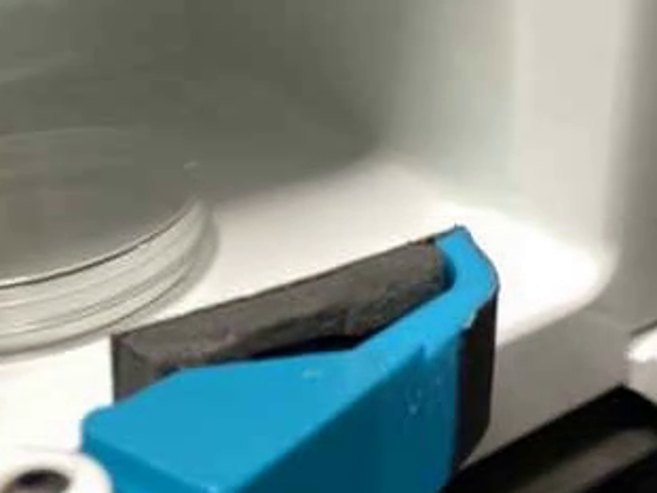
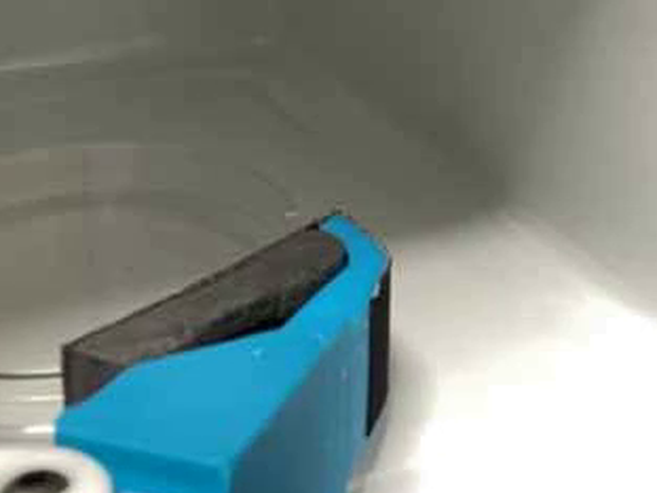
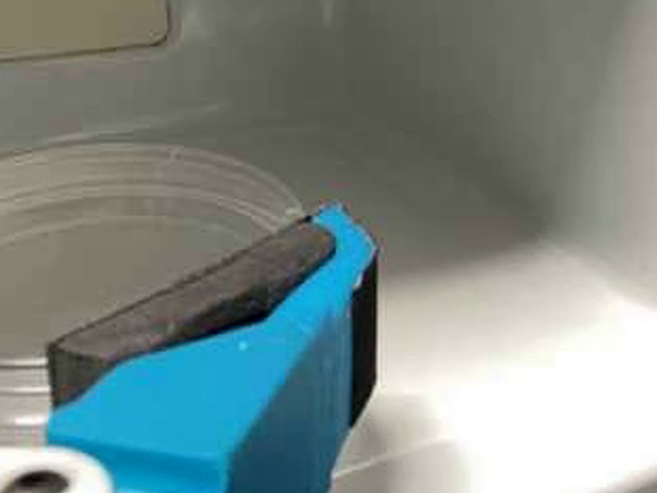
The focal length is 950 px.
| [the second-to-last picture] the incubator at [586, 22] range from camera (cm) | 21.0 |
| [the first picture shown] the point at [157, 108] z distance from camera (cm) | 37.5 |
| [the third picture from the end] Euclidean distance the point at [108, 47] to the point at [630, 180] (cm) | 27.1 |
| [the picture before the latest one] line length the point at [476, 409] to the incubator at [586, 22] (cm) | 8.9 |
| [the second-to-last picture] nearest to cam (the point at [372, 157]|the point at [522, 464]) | point at [522, 464] |
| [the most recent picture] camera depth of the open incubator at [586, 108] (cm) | 29.0 |
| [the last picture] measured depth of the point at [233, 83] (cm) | 42.9 |
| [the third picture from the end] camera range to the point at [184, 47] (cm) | 42.9 |
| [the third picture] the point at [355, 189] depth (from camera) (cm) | 37.1 |
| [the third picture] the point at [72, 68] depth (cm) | 39.4 |
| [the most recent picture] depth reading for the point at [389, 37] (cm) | 39.9 |
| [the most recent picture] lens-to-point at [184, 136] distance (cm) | 42.0 |
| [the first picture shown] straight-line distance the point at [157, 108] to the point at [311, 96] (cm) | 6.8 |
